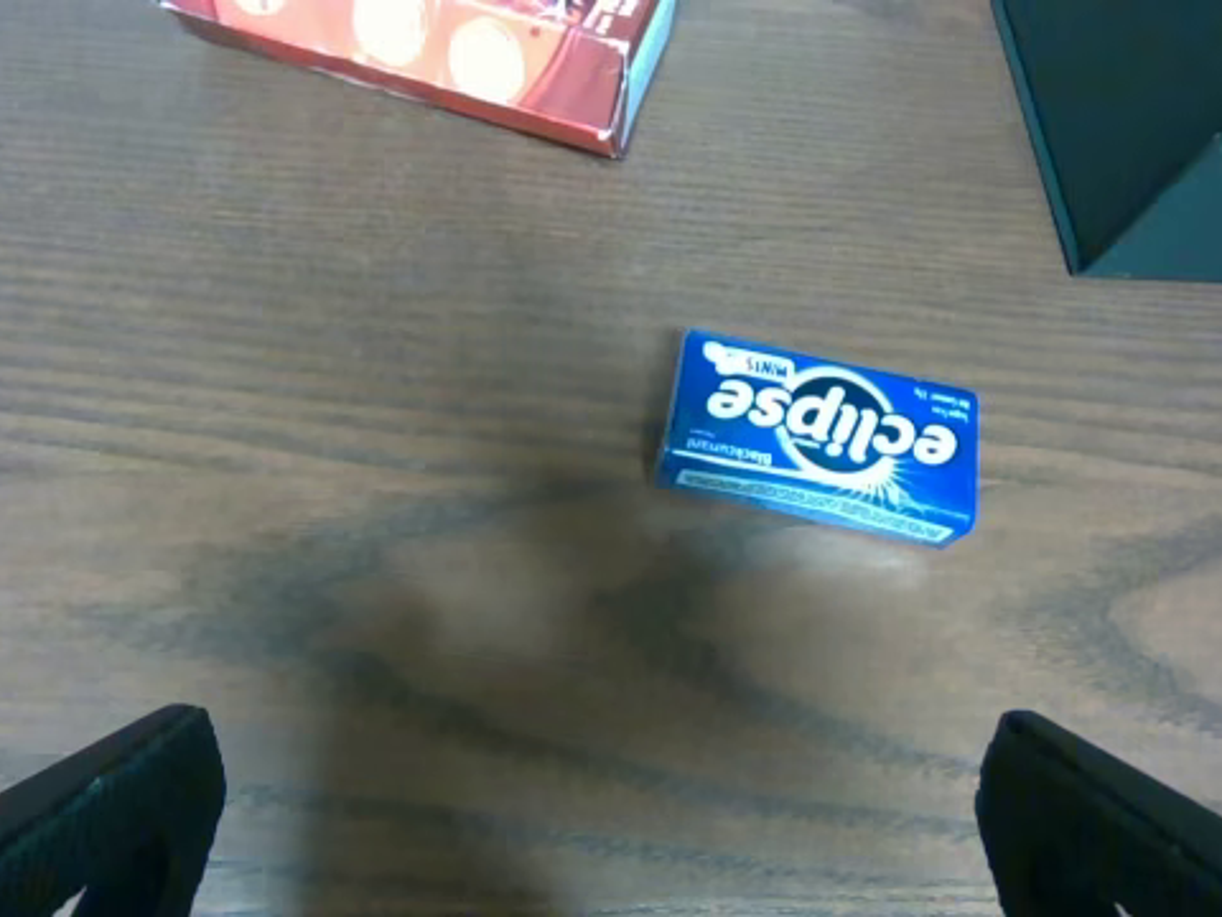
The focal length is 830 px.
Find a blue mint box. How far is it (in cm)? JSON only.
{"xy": [823, 441], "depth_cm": 19.8}
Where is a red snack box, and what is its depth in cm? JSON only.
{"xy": [533, 64], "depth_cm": 22.7}
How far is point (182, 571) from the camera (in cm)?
19.6
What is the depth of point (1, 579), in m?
0.19
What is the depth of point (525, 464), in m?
0.21
